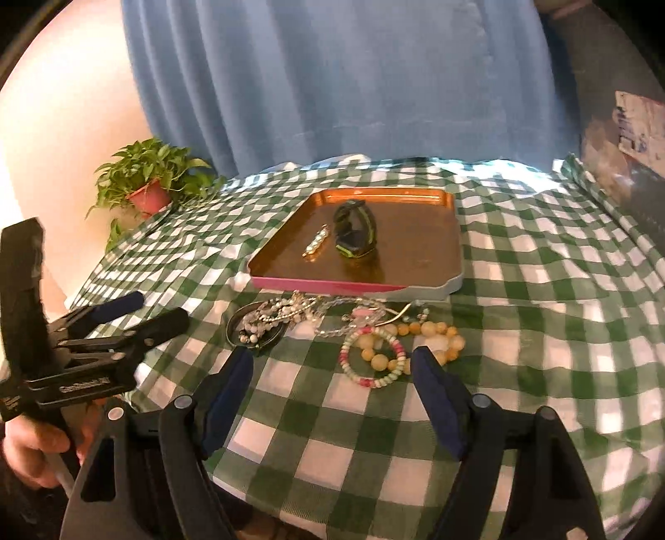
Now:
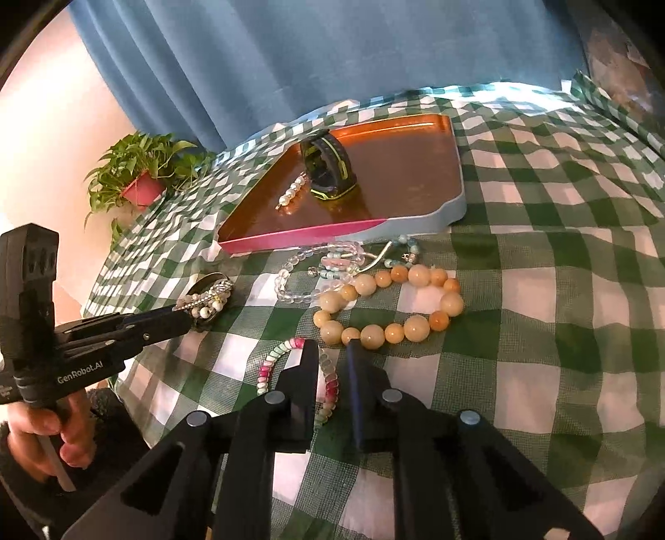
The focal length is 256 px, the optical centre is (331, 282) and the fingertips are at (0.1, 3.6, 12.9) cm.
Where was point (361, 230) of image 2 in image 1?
[385, 291]
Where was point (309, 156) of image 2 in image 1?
[341, 217]
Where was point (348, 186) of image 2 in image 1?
[369, 248]
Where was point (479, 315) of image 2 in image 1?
[467, 358]
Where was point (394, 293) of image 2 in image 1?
[410, 340]
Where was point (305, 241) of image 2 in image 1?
[336, 292]
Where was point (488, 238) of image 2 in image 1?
[477, 308]
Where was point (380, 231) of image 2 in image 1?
[400, 294]
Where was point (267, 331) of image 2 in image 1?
[309, 360]
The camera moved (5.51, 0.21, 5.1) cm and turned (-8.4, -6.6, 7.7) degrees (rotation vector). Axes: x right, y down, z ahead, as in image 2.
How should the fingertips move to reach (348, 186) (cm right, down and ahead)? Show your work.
In image 1: (369, 248)
Lens distortion: small
With the camera's turn undone = (369, 248) rotated by (8.4, 6.6, -7.7) degrees = (394, 200)
Parallax in x = 394 - 348 = 46 px
Pixels from centre = 394 - 331 = 63 px
Depth = (focal length * move right - pixels from centre * move ahead) / parallax = (256 * 5.51 - 63 * 5.1) / 46 = (1410.56 - 321.3) / 46 = 1089.26 / 46 = 23.7 cm
Right of the camera: about 1.6 cm
Down from the camera: about -9.3 cm
Offset = (right, down, depth) - fingertips = (1.6, -9.3, 23.7) - (0.1, 3.6, 12.9) = (1.5, -12.9, 10.8) cm
Between the fingers? no
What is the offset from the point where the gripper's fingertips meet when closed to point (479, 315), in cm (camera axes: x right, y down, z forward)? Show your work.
In image 1: (467, 358)
Lens distortion: too large to triangulate
Depth: about 11.0 cm
Right of the camera: about 7.3 cm
Down from the camera: about 1.6 cm
Offset = (right, down, depth) - fingertips = (7.3, 1.6, 11.0) - (0.1, 3.6, 12.9) = (7.2, -2.0, -1.9) cm
Between the fingers? no
